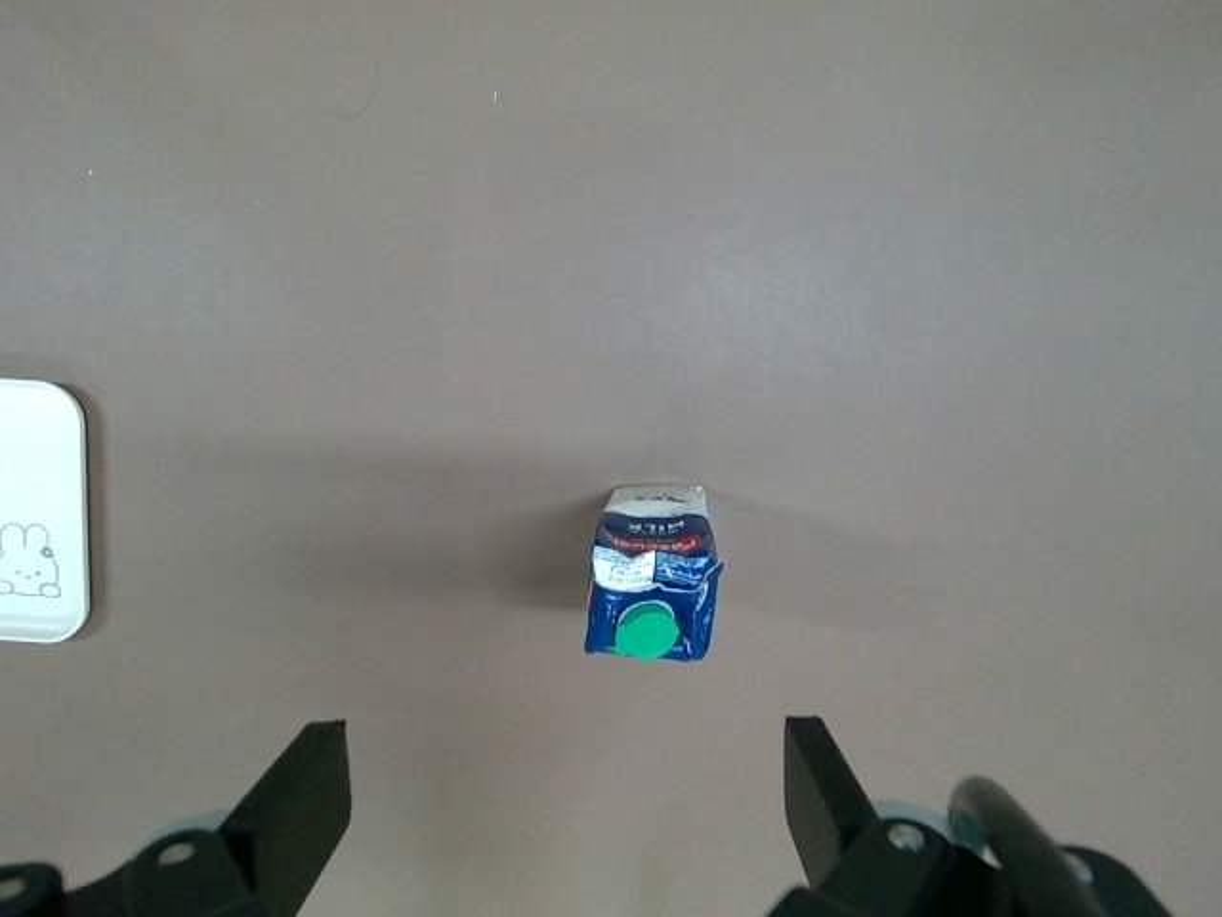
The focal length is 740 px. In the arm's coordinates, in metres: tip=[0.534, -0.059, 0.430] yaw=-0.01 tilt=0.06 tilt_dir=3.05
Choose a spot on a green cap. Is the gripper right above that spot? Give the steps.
Green cap: at (646, 631)
Spot straight below the gripper: (628, 475)
Offset right in the image ≈ 0.016 m
Offset up in the image ≈ -0.059 m
Image right, in the arm's axes = (cos(yaw), sin(yaw)) = (cos(-0.01), sin(-0.01)) = (1.000, -0.010)
Image up, in the arm's axes = (-sin(yaw), cos(yaw)) = (0.010, 1.000)
Move = offset right * image right + offset up * image up = 0.016 * (1.000, -0.010) + (-0.059) * (0.010, 1.000) = (0.015, -0.059) m
Target = tip + move = (0.534, -0.059) + (0.015, -0.059) = (0.549, -0.118) m
Distance to move = sqrt(0.015^2 + (-0.059)^2) = 0.061 m
Lined up (within 0.02 m)? 0.061 >= 0.02, so no
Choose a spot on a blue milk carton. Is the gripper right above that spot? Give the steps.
Blue milk carton: at (655, 568)
Spot straight below the gripper: (628, 475)
Offset right in the image ≈ 0.020 m
Offset up in the image ≈ -0.025 m
Image right, in the arm's axes = (cos(yaw), sin(yaw)) = (cos(-0.01), sin(-0.01)) = (1.000, -0.010)
Image up, in the arm's axes = (-sin(yaw), cos(yaw)) = (0.010, 1.000)
Move = offset right * image right + offset up * image up = 0.020 * (1.000, -0.010) + (-0.025) * (0.010, 1.000) = (0.020, -0.025) m
Target = tip + move = (0.534, -0.059) + (0.020, -0.025) = (0.554, -0.084) m
Distance to move = sqrt(0.020^2 + (-0.025)^2) = 0.032 m
Lined up (within 0.02 m)? 0.032 >= 0.02, so no
